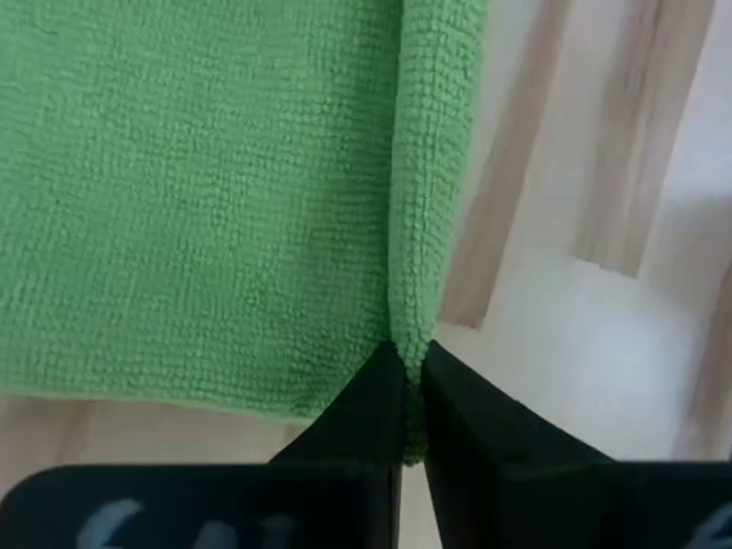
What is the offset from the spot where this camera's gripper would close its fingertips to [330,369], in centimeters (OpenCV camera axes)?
(-1.7, 0.1, 0.3)

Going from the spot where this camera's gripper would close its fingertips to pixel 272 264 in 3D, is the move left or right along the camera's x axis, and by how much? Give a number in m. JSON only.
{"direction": "left", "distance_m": 0.030}

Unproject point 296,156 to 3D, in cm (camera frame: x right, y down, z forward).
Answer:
(-1.6, -2.8, 11.6)

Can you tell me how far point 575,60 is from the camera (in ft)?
0.447

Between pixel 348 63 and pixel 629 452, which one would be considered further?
pixel 629 452

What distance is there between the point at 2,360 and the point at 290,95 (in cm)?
8.5

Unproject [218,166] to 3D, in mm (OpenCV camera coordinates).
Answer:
(-34, -24, 112)

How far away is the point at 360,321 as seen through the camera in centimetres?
11.4

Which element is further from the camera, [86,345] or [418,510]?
[418,510]

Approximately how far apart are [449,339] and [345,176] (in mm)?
52

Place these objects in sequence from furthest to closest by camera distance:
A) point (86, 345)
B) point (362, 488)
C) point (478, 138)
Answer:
point (478, 138), point (86, 345), point (362, 488)

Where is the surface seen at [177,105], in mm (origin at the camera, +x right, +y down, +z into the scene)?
(-42, -38, 110)

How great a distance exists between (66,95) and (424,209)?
0.081 meters

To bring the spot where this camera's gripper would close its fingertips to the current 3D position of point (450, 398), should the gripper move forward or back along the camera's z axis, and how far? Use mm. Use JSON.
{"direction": "back", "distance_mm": 32}

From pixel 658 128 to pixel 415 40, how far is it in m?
0.082

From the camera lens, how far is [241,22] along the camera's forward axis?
0.371ft

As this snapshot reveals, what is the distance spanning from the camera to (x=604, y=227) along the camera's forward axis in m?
0.144

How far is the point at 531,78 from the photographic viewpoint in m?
0.133

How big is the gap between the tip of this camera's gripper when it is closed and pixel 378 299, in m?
0.016

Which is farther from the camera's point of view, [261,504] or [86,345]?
[86,345]

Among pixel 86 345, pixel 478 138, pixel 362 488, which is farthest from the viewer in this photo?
pixel 478 138

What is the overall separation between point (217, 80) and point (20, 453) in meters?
0.097

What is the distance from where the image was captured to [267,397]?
0.112 m

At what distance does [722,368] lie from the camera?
16.0 centimetres

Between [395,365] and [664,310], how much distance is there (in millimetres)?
105

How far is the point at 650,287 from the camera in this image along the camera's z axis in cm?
15.0

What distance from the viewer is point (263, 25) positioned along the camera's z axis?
0.375ft
